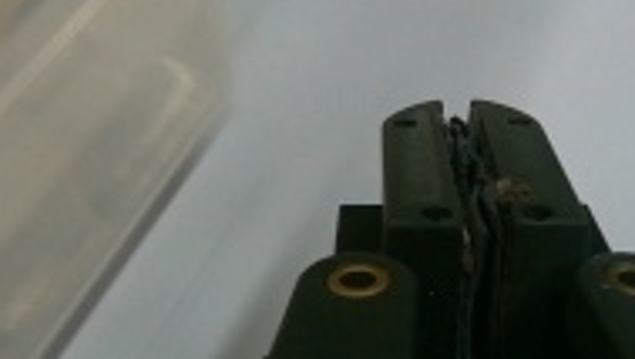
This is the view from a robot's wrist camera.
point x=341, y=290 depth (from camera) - 7.3 cm.
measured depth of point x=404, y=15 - 20.0 cm.
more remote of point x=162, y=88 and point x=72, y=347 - Point x=162, y=88.
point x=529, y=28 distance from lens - 19.6 cm.
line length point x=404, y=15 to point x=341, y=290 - 14.1 cm.
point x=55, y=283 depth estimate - 16.8 cm.
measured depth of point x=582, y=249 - 7.7 cm.
